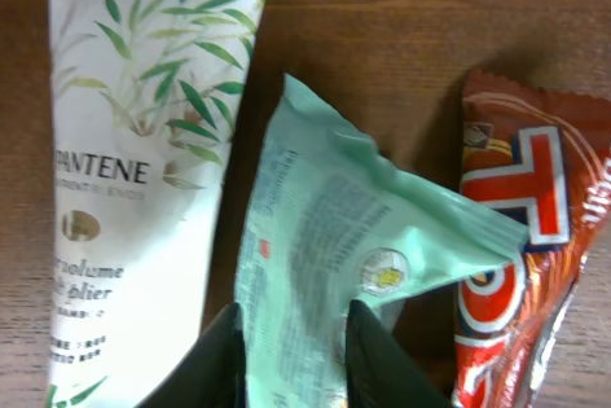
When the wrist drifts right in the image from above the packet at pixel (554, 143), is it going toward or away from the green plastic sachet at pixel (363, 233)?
Away from

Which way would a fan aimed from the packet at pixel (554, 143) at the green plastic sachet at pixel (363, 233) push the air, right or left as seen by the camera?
Left

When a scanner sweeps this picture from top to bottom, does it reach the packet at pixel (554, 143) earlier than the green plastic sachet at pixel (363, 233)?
Yes

